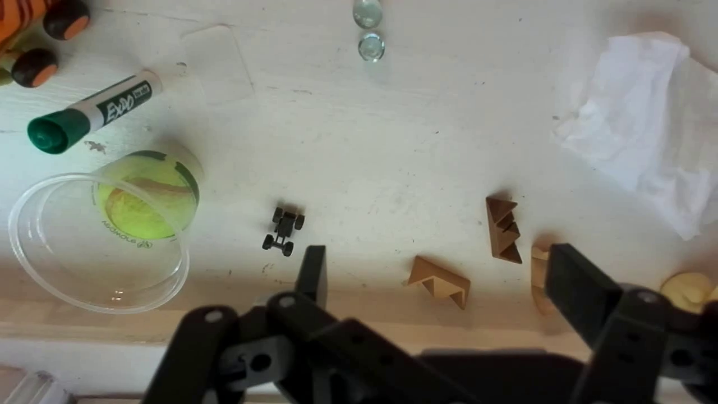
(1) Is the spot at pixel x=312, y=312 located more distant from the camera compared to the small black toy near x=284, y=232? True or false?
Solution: False.
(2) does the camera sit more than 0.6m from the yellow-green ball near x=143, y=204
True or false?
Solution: False.
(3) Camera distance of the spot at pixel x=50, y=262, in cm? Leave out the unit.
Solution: 24.8
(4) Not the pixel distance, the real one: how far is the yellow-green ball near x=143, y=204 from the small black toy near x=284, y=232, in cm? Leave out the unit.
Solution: 11.2
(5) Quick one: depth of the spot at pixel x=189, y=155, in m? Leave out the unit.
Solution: 0.321
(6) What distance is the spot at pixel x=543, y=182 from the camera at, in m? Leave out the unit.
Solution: 0.348
